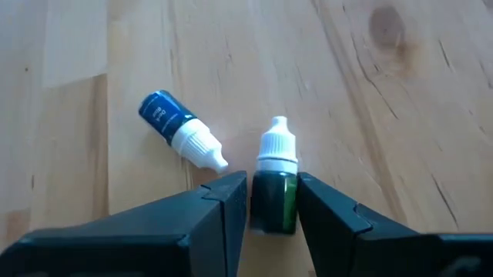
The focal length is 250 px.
**Question:** After rotating the picture a whole turn, is the green dropper bottle at (x=275, y=188) on the left or right of the blue bottle at (x=171, y=121)?
**Answer:** Right

**Question:** Approaching the green dropper bottle at (x=275, y=188) to sweep it apart from the blue bottle at (x=171, y=121): come at it from the left or right, in camera terms?
**Answer:** Left

